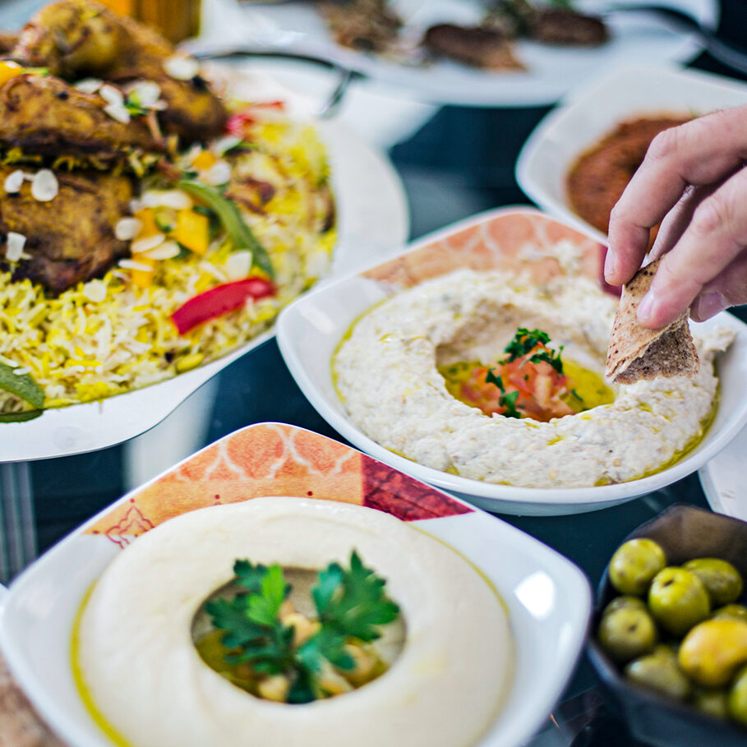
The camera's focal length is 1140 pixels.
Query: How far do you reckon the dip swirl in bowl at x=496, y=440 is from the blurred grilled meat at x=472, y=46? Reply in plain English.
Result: roughly 13.8 inches
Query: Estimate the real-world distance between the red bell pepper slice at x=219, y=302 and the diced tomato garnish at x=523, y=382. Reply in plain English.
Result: I get 5.3 inches.
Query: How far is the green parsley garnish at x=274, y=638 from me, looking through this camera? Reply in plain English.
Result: It's 12.2 inches away.
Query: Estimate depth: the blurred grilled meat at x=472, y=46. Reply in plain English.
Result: Estimated at 25.8 inches.
